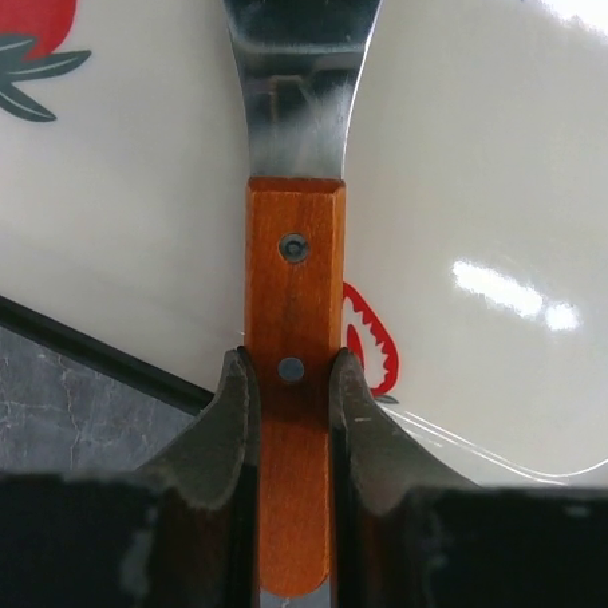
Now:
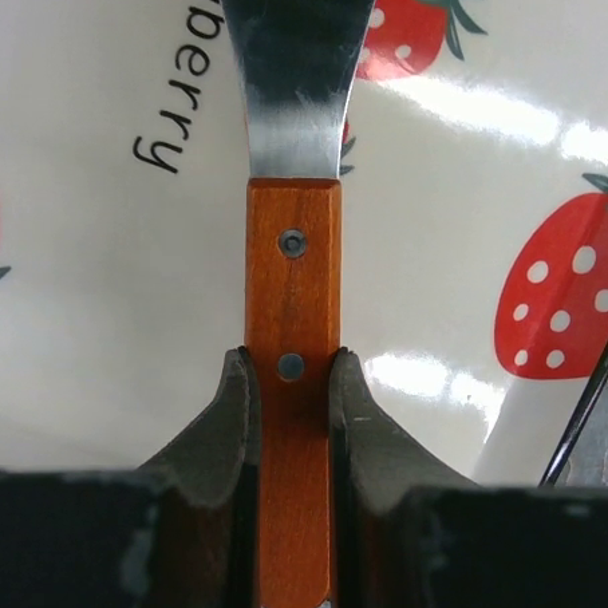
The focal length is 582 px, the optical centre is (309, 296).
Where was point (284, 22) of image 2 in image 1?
moved
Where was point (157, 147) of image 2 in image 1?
out of view
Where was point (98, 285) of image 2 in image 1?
[206, 91]
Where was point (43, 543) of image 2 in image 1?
on the gripper
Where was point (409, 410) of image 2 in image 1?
[598, 318]
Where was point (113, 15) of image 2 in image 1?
out of view
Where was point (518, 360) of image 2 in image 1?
out of view
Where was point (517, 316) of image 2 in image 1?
out of view
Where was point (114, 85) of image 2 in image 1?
out of view
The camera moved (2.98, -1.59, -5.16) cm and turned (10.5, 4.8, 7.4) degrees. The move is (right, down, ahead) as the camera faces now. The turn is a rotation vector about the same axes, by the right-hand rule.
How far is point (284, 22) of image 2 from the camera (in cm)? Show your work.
In image 1: it moved, so can't triangulate
Depth by eye ~ 13.3 cm
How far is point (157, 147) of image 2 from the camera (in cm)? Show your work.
In image 1: out of view, so can't triangulate
Depth by eye ~ 18.8 cm
